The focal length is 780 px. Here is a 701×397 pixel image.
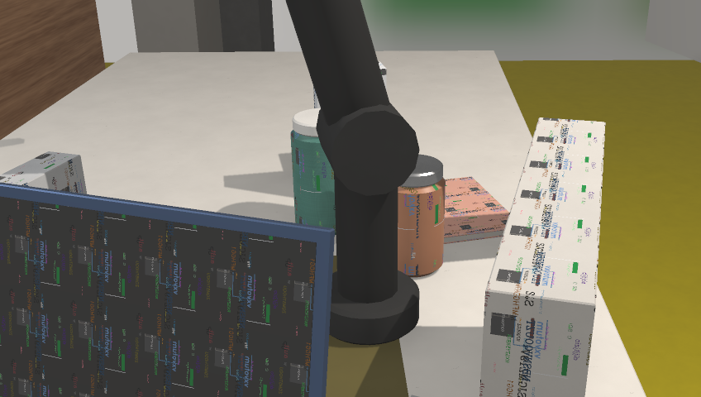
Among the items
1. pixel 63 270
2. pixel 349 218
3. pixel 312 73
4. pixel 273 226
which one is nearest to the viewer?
pixel 273 226

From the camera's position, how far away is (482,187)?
104.7 centimetres

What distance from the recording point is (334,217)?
926 mm

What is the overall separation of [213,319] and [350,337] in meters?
0.219

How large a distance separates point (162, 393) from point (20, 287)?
0.452ft

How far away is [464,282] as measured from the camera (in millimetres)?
830

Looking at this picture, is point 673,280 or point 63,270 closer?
point 63,270

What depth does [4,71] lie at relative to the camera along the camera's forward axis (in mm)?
1455

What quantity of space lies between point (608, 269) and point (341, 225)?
1.992 meters

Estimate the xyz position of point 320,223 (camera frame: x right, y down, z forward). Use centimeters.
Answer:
(-3.6, 3.0, 92.8)

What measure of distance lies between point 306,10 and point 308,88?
94.7 centimetres

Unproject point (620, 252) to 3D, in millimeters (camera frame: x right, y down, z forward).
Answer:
(907, 182, 2605)

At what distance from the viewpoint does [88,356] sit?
570 millimetres

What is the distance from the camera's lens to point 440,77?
5.320 feet

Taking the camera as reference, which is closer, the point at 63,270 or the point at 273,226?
the point at 273,226

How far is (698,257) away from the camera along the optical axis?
256.1 centimetres

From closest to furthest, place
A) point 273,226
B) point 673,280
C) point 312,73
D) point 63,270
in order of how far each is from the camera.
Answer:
1. point 273,226
2. point 63,270
3. point 312,73
4. point 673,280

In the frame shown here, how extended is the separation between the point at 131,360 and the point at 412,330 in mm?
289

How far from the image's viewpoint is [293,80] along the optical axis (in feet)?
5.324

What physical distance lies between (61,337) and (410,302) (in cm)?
31.2

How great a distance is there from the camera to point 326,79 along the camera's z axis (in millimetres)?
643

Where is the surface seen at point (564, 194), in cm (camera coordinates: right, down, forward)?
(14.0, -0.2, 51.0)
